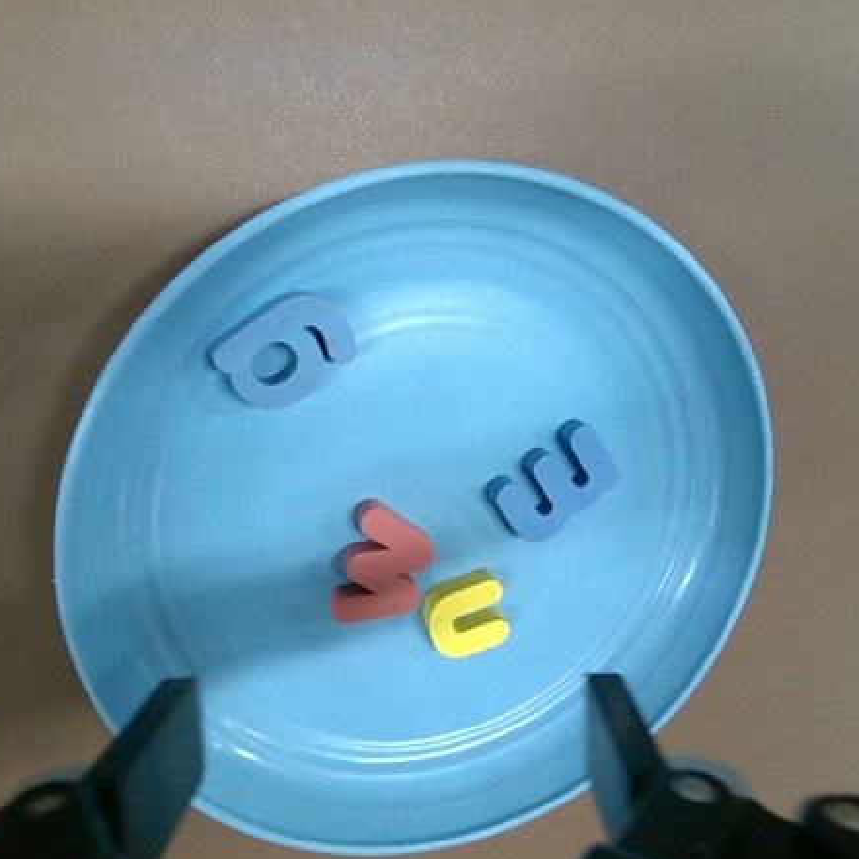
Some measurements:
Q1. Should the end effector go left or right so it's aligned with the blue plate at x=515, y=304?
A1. Right

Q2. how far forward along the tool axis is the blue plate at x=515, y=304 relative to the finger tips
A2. Roughly 0.056 meters

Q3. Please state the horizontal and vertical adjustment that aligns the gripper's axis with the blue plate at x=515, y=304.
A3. 0.031 meters right; 0.086 meters up

